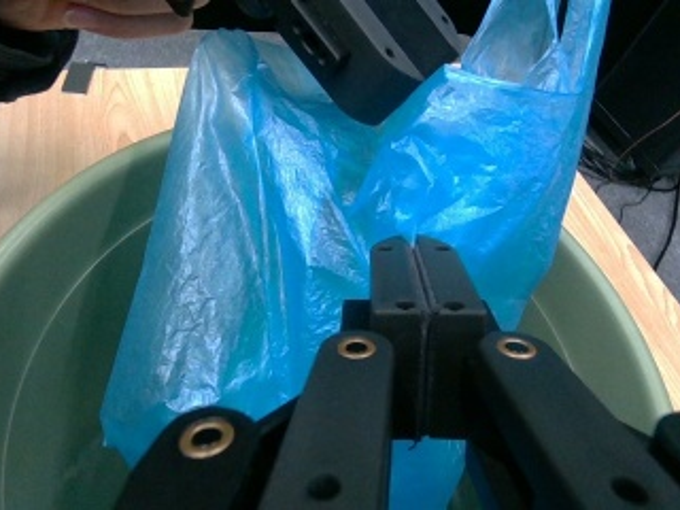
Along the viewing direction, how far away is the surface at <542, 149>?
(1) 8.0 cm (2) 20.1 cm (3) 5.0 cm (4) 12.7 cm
4
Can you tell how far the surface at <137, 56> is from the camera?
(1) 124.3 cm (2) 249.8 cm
1
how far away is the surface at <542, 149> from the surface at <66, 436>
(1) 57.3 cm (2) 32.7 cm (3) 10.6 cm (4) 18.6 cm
4
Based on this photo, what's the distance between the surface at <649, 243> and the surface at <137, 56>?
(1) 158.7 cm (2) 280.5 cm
1
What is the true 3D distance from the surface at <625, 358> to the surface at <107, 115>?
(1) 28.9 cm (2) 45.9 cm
2
